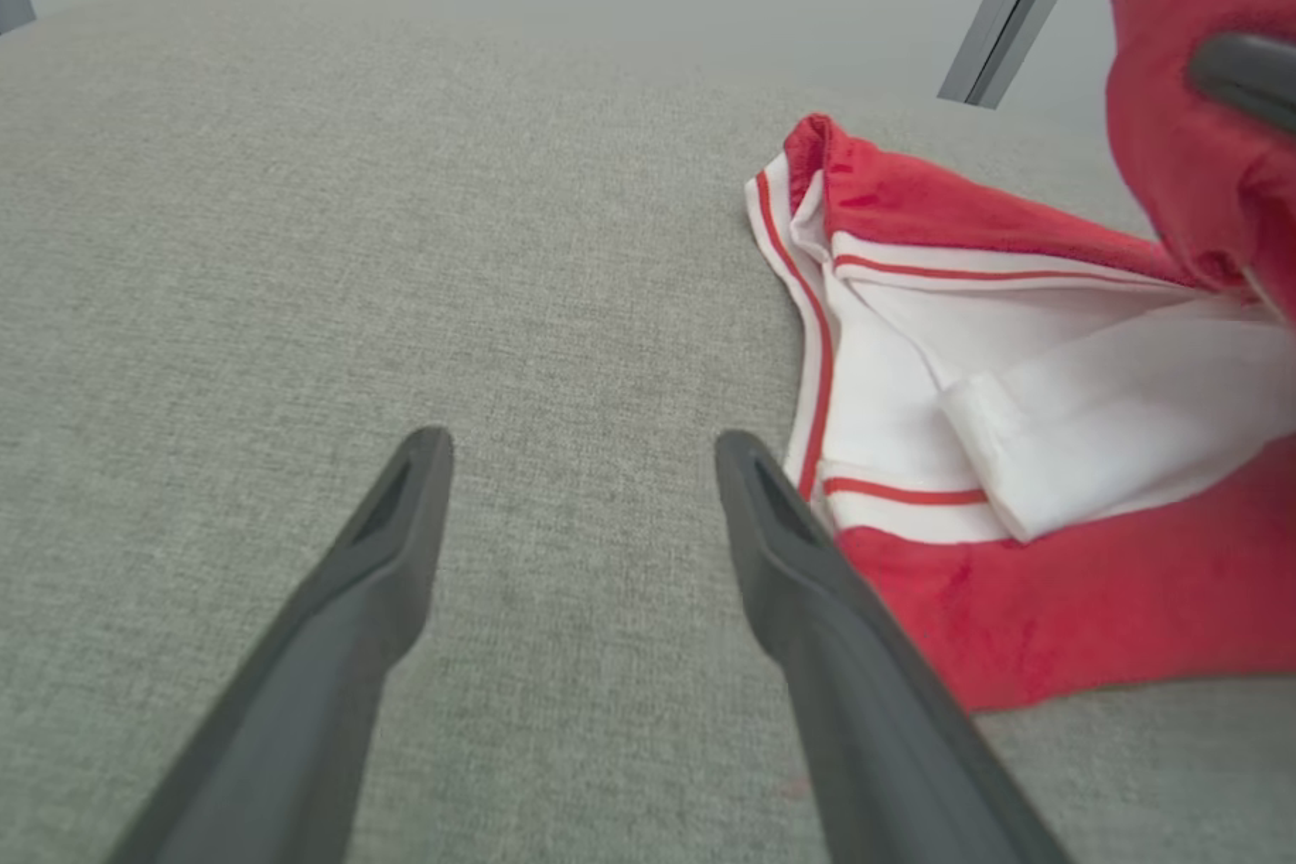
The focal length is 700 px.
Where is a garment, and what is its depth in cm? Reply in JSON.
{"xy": [1119, 502], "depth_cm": 15.9}
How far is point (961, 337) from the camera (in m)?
0.195
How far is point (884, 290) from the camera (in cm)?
20.4
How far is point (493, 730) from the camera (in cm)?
12.7
